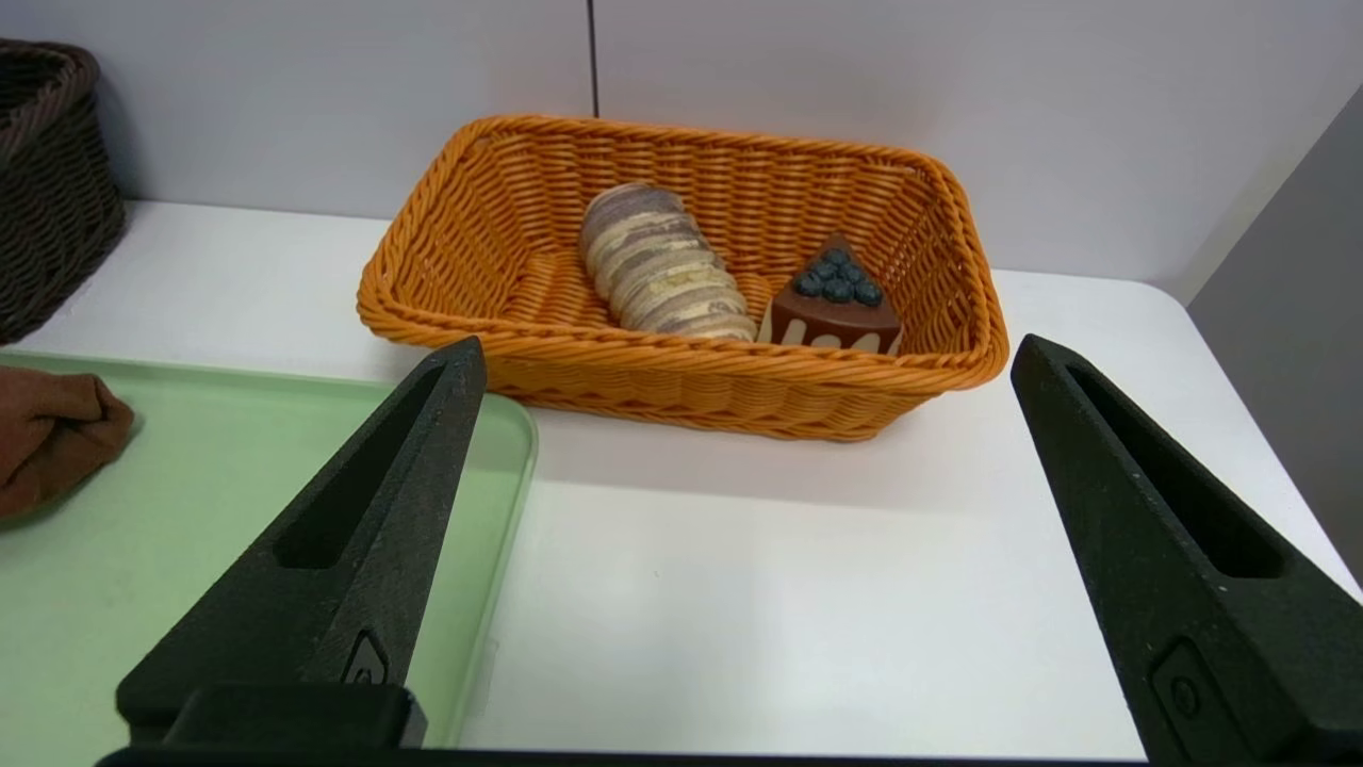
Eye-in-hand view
range the basket @ 475,273 to the brown cloth @ 64,419 = 20.3 cm
the basket @ 475,273 observed depth = 40.0 cm
the brown cloth z-depth = 31.7 cm
longest side of the basket @ 475,273 = 29.7 cm
